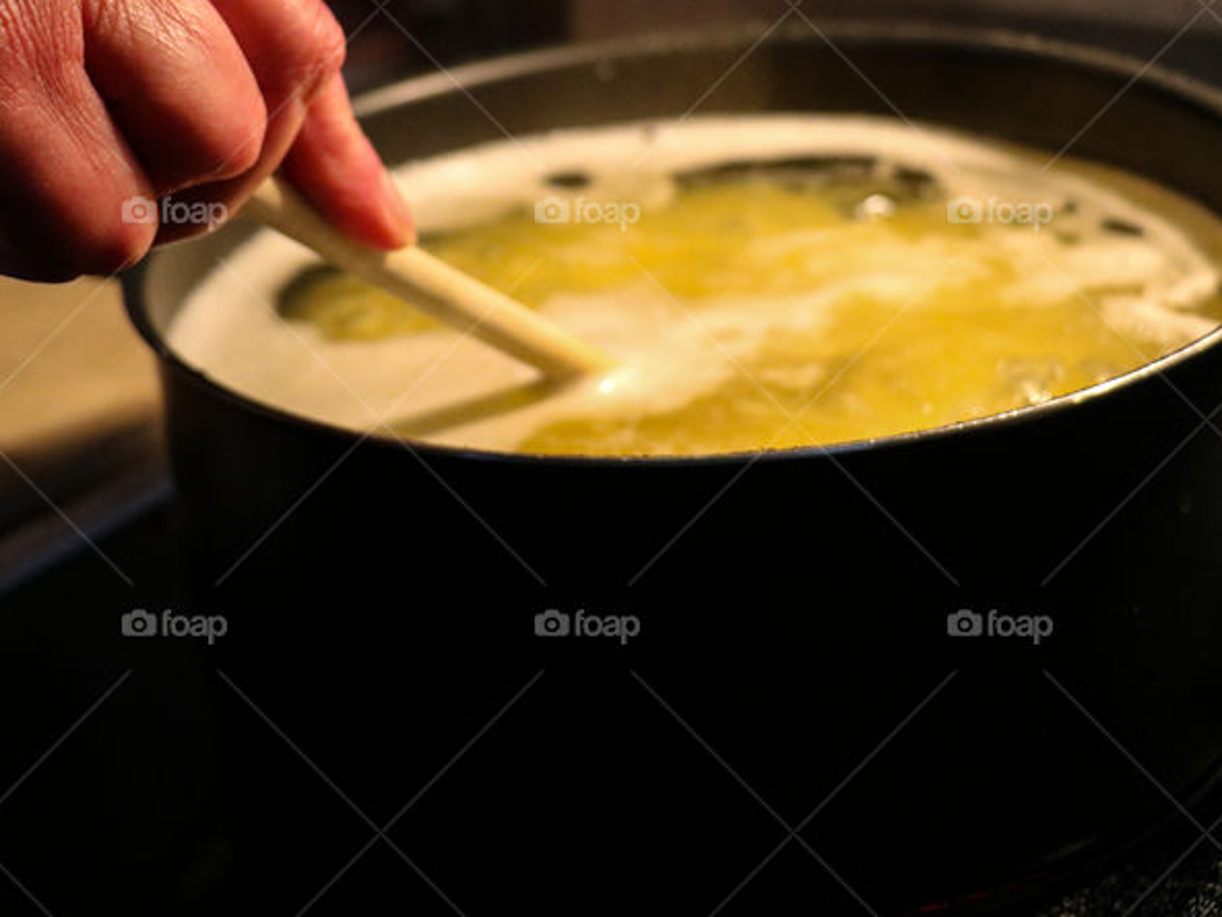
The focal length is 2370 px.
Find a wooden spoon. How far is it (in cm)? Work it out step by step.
Location: (430, 288)
Endpoints: (248, 201), (603, 370)
Span in pixels = √((603 - 248)² + (370 - 201)²) = 393 px
Actual span ≈ 7.7 cm
Depth = focal length · actual span / span in pixels = 2370 · 7.7 / 393 = 46.4 cm
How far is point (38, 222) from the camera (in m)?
0.397
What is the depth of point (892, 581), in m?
0.379
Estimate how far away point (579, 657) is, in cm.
38.3
